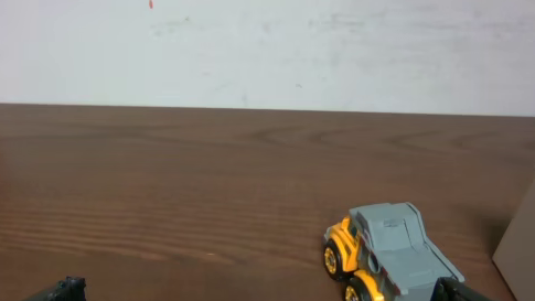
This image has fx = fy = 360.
teleop check: sideways distance from claw to the truck? 0.09 m to the right
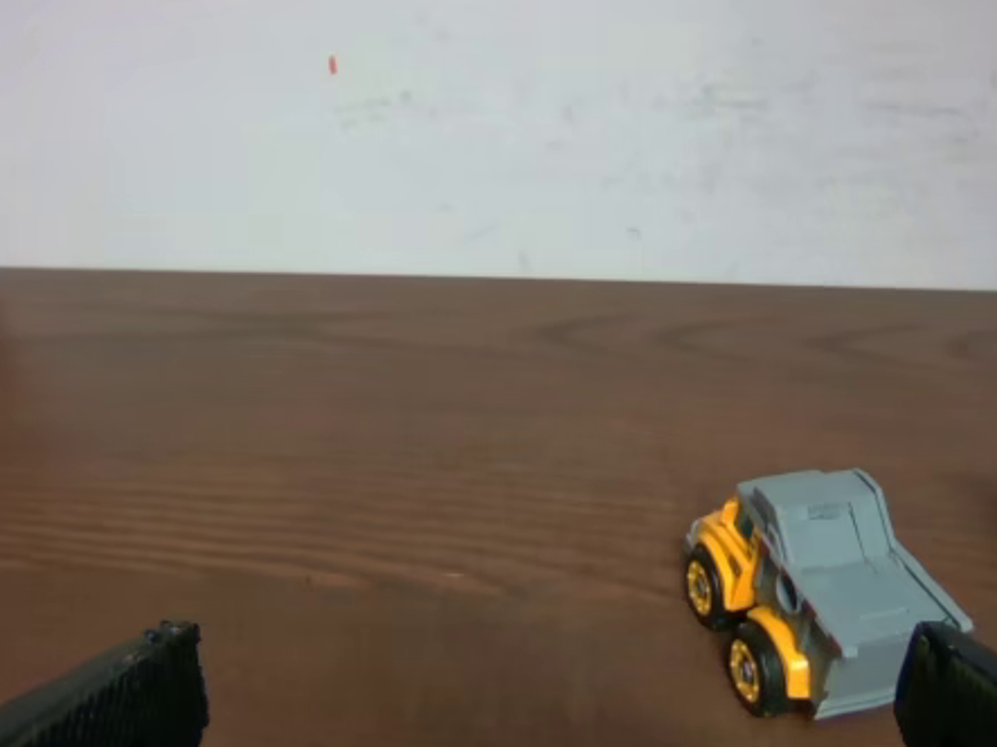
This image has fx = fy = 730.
teleop check: sideways distance from claw to the truck? 0.09 m to the right
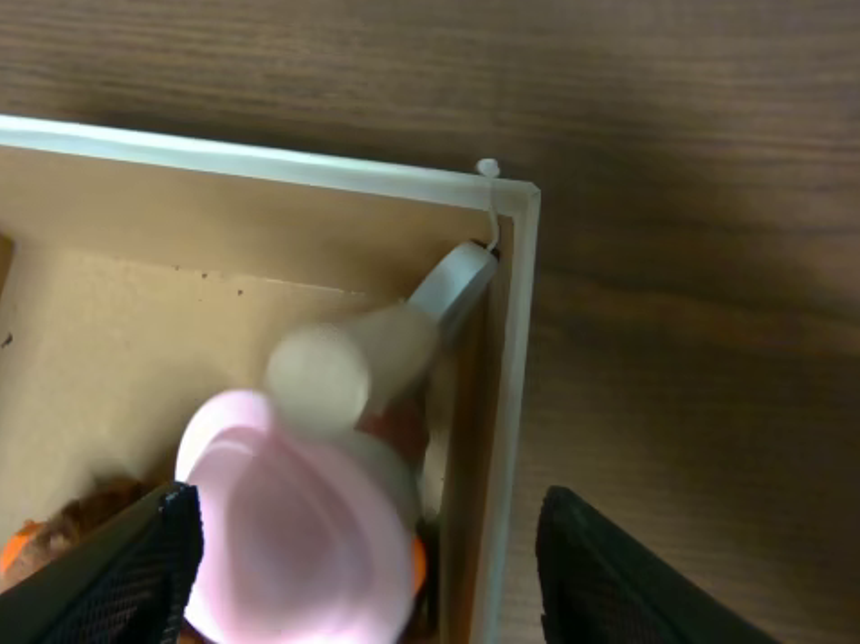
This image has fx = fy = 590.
teleop check: sideways distance from claw to the pink toy? 0.01 m to the left
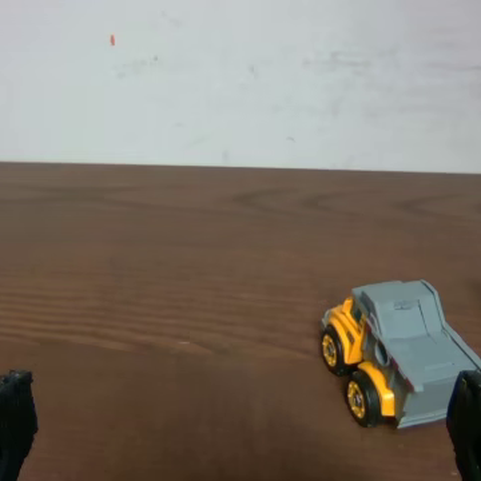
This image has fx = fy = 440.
teleop check: sideways distance from claw to the truck? 0.09 m to the right
